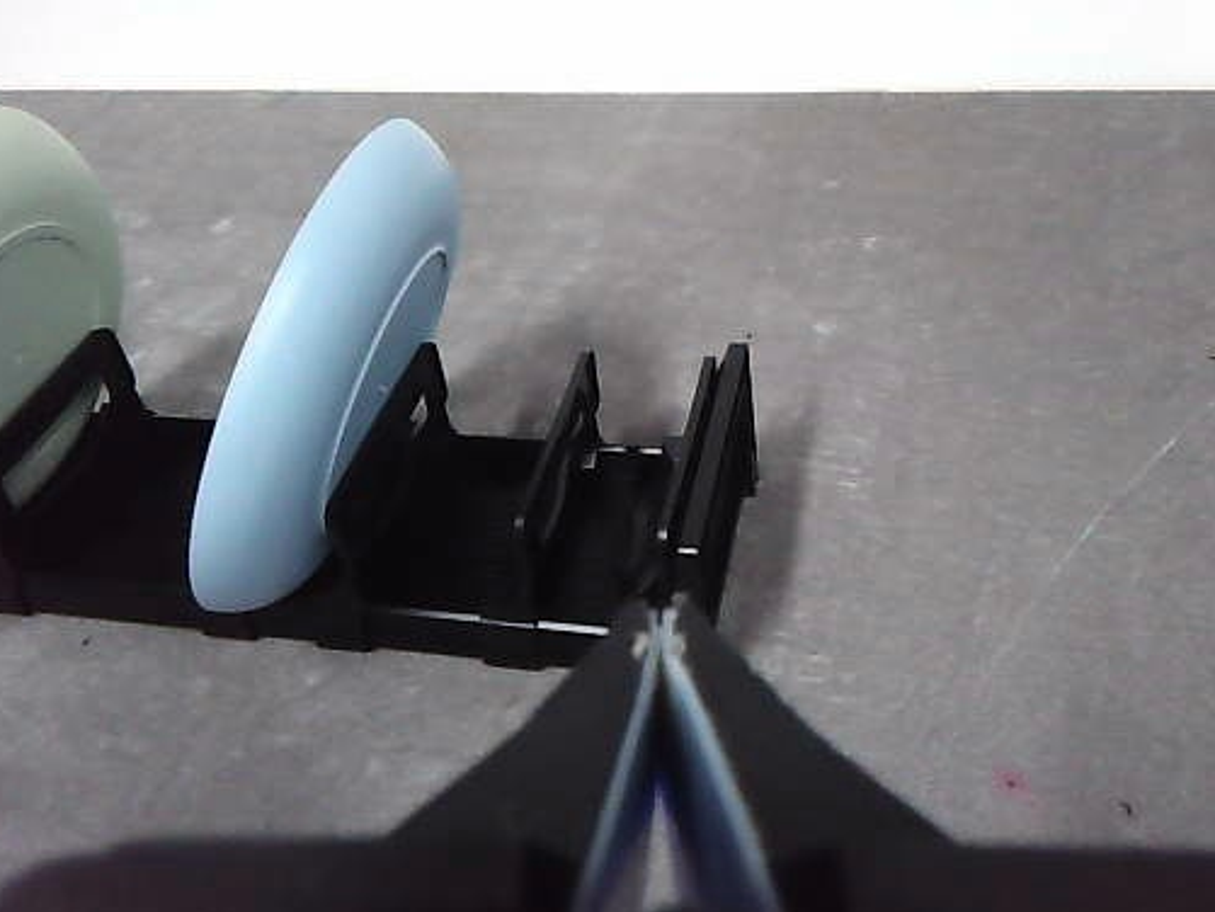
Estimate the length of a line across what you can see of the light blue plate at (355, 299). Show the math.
Physical size ≈ 18.2 cm
Edges: (206, 608), (433, 141)
Size in the image = √((433 − 206)² + (608 − 141)²) = 519 px
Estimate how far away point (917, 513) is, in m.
0.474
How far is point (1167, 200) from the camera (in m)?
0.634
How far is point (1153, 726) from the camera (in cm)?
38.6
